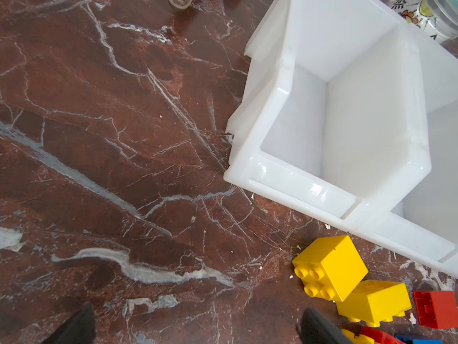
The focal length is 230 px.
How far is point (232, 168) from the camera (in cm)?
16.2
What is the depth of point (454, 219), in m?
0.221
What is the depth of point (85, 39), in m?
0.187
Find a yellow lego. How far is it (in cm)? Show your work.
Pixel: (330, 267)
Opposite edges: (303, 284), (358, 254)
Apparent span = sqrt((358 - 303)^2 + (284 - 254)^2) = 63 px
Actual span: about 4.9 cm
Distance from the camera = focal length * actual span / apparent span = 230 * 4.9 / 63 = 17.9 cm
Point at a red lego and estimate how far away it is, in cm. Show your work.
Pixel: (437, 309)
Opposite edges: (417, 312), (457, 306)
Apparent span = sqrt((457 - 417)^2 + (312 - 306)^2) = 40 px
Actual span: about 4.0 cm
Distance from the camera = focal length * actual span / apparent span = 230 * 4.0 / 40 = 23.0 cm
